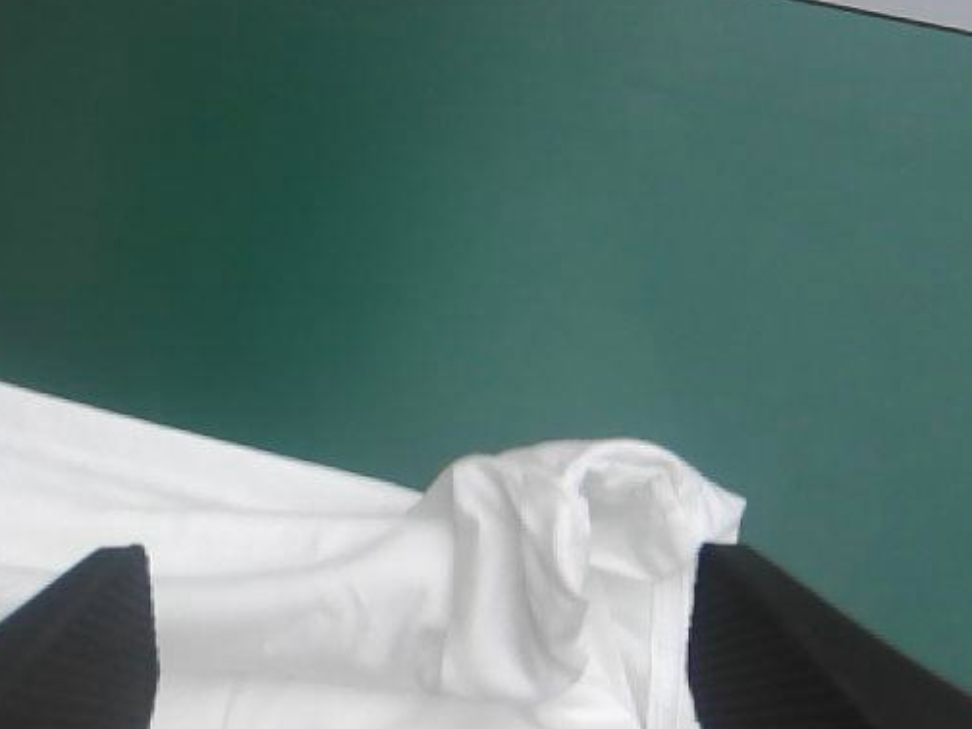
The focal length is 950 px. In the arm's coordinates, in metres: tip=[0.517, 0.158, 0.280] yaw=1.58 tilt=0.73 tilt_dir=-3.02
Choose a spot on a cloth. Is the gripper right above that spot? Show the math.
Cloth: pixel (434, 677)
Going straight down, the gripper lands at: (460, 681)
Error right in the picture ≈ -0.008 m
Error up in the picture ≈ 0.001 m
Picture right, in the arm's axes = (cos(yaw), sin(yaw)) = (cos(1.58), sin(1.58)) = (-0.009, 1.000)
Picture up, in the arm's axes = (-sin(yaw), cos(yaw)) = (-1.000, -0.009)
Move = error right × picture right + error up × picture up = -0.008 × (-0.009, 1.000) + 0.001 × (-1.000, -0.009) = (-0.001, -0.008) m
New position = tip + move = (0.517, 0.158) + (-0.001, -0.008) = (0.516, 0.150) m
Length of the move = √((-0.001)² + (-0.008)²) = 0.008 m
Lined up (within 0.02 m)? 0.008 < 0.02, so yes
